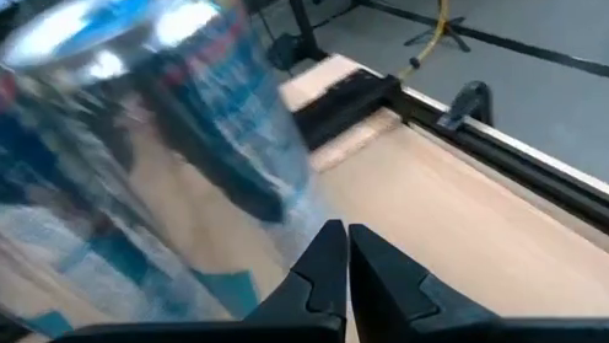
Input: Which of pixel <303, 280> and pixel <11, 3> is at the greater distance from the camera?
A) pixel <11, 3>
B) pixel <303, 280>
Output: A)
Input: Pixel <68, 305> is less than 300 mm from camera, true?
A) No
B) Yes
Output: B)
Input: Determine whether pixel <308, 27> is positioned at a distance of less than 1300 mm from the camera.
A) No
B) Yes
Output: A)
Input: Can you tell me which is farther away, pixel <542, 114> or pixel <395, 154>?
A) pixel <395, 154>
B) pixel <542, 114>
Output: B)
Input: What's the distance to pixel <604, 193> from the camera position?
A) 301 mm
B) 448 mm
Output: A)
